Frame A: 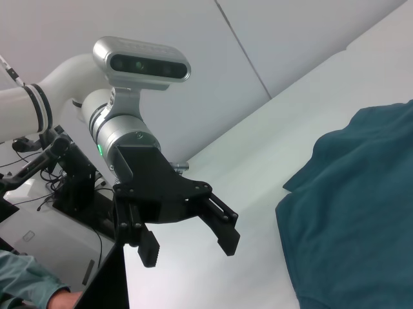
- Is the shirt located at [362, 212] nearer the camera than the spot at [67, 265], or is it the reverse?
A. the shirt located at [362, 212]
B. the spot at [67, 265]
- A
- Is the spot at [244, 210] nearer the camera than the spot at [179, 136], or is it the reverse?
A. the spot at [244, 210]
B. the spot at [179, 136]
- A
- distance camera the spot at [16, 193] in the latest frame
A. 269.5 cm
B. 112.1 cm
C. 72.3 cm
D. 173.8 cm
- D
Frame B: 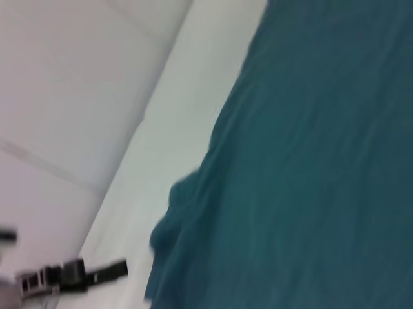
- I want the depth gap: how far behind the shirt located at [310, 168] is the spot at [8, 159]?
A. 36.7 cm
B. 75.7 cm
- A
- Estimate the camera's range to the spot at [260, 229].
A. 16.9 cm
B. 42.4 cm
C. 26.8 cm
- B
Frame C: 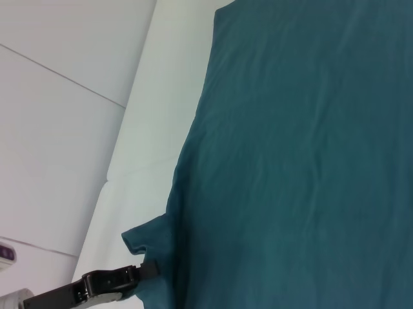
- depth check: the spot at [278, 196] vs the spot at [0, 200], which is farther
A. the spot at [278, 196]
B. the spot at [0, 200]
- B
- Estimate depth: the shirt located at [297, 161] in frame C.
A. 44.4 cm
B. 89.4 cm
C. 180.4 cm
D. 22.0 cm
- A
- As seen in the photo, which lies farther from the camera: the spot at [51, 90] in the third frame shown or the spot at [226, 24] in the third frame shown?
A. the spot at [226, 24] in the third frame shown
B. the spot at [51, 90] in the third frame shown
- B
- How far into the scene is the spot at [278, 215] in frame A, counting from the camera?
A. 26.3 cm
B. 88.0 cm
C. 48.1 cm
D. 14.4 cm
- C
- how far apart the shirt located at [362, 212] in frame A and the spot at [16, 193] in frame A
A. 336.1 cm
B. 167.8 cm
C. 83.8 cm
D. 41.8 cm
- B
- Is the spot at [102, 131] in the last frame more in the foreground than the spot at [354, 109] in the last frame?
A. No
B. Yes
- A
